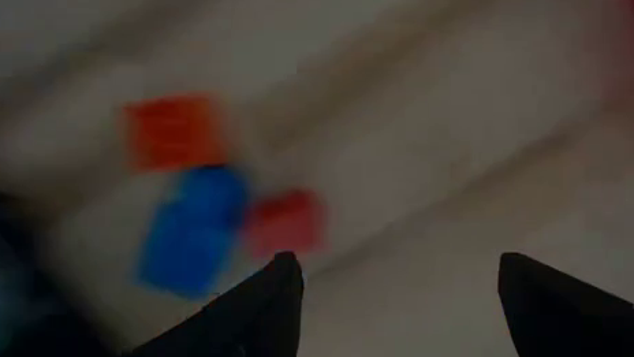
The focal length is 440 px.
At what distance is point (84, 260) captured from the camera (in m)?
0.245

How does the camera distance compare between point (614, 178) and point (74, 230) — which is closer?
point (614, 178)

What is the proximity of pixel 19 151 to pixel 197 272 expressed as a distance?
11.3 cm

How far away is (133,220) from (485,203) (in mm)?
182

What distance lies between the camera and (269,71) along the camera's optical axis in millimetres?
216

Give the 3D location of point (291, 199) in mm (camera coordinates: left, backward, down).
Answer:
(12, -223, 10)

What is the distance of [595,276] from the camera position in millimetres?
224

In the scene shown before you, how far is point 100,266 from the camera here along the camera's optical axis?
245 mm

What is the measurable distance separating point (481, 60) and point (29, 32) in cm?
21.2

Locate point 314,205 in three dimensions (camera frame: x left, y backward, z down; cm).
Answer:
(0.0, -22.6, 1.4)

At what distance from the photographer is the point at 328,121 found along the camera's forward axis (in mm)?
219

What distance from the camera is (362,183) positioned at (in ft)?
0.734

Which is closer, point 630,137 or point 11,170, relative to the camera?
point 630,137

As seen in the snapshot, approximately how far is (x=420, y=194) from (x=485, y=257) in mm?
50

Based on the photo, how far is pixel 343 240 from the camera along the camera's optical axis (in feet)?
0.758

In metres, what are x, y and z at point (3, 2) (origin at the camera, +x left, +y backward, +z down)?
(0.142, -0.220, -0.080)

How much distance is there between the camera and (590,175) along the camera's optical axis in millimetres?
213

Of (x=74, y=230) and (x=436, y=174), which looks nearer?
(x=436, y=174)

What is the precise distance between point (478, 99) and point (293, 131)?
0.303 feet

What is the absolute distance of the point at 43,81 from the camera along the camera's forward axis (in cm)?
22.6

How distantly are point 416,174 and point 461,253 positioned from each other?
0.164ft
